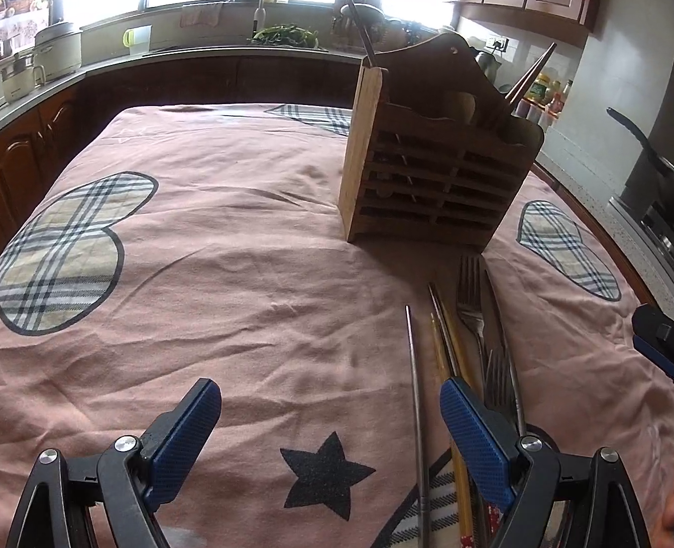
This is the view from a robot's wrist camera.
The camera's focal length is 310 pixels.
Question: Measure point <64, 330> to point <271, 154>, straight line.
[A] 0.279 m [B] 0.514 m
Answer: [A]

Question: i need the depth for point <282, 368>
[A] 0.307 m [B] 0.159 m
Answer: [B]

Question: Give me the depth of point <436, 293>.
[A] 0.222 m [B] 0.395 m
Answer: [A]

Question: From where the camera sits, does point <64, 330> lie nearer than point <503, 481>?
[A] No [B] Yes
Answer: [A]

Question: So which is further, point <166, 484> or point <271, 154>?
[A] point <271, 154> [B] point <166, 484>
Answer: [A]

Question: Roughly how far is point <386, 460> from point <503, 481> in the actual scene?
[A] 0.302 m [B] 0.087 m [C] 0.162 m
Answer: [B]

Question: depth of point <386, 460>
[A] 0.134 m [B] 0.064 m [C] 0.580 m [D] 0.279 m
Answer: [A]

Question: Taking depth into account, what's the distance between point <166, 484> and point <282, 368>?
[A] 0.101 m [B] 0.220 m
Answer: [A]

